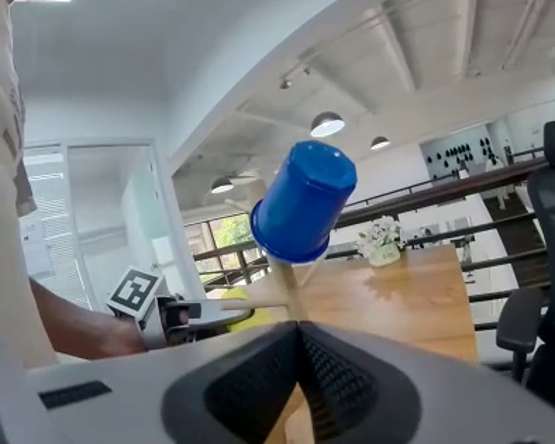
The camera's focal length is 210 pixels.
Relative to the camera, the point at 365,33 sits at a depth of 2.7 m.
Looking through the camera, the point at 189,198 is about 5.5 m away.
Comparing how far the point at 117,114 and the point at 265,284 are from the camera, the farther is the point at 117,114.
